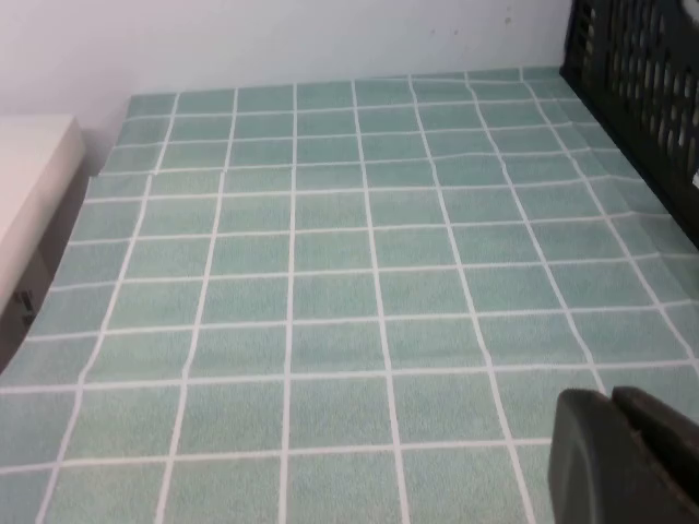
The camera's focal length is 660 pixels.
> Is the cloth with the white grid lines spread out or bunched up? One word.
Spread
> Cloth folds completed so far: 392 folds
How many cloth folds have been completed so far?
392 folds have been completed so far.
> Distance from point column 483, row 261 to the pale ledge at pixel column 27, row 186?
Roughly 13.2 inches.
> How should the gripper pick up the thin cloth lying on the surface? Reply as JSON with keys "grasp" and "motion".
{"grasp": "pinch a corner or edge lightly", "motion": "lift slowly so it doesn't snag or drag"}
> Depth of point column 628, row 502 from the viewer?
3.0 inches from the camera.
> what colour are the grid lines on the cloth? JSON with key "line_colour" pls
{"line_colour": "white"}
